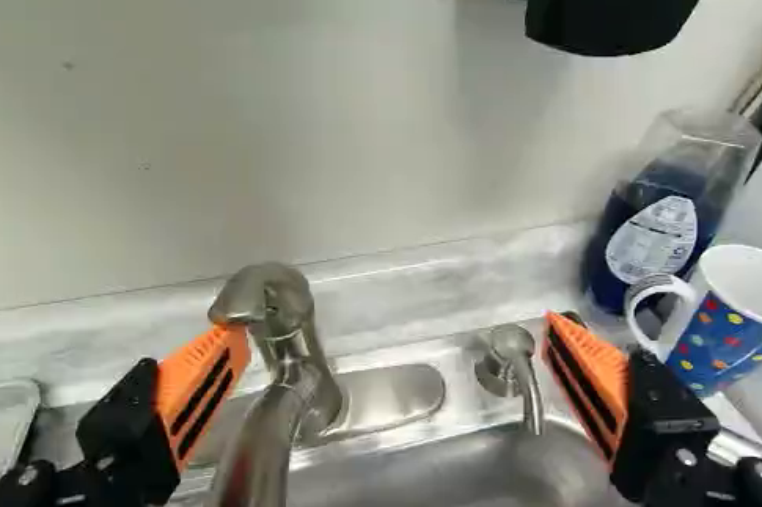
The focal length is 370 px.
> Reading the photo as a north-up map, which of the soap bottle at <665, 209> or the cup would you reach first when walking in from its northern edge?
the soap bottle
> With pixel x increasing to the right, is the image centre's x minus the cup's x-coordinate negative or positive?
negative
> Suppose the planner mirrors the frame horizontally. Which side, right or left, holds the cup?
left
